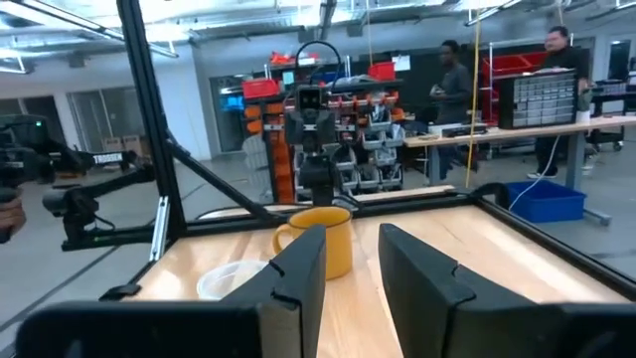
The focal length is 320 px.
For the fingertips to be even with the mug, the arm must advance 347 mm.
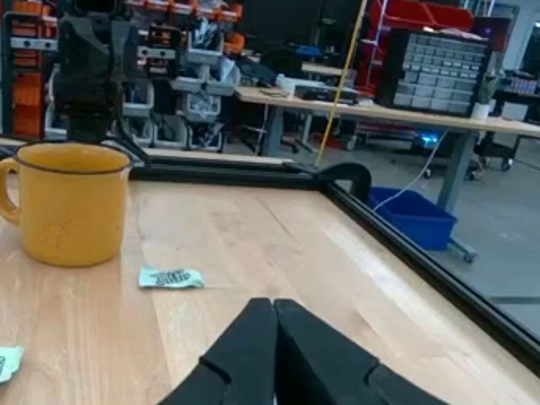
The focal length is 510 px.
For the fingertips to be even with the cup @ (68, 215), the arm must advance 340 mm.
